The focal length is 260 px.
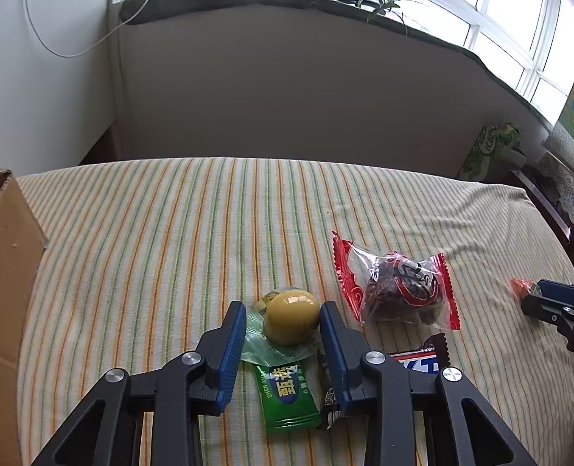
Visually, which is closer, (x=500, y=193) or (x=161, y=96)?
(x=500, y=193)

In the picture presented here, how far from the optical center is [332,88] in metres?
0.552

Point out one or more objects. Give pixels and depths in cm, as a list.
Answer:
- yellow round snack [291, 317]: 10.9 cm

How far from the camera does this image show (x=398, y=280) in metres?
0.126

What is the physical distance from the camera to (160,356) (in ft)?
0.347

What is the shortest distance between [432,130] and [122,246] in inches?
32.11

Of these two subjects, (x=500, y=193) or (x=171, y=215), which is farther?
(x=500, y=193)

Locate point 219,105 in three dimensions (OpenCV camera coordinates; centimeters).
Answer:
(-15.9, -30.4, 55.3)

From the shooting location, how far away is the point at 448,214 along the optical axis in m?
0.220

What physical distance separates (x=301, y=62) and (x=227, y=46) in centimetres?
16.9

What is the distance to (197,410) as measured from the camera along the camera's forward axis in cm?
6.2

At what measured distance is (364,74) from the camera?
0.527 metres

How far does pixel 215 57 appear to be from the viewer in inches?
18.28

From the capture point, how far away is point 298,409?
9.3cm

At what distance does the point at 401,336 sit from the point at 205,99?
60.8cm

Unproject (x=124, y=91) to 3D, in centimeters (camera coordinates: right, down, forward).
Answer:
(-39.5, -35.0, 47.8)

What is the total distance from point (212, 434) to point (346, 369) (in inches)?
2.78

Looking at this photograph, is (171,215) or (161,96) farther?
(161,96)
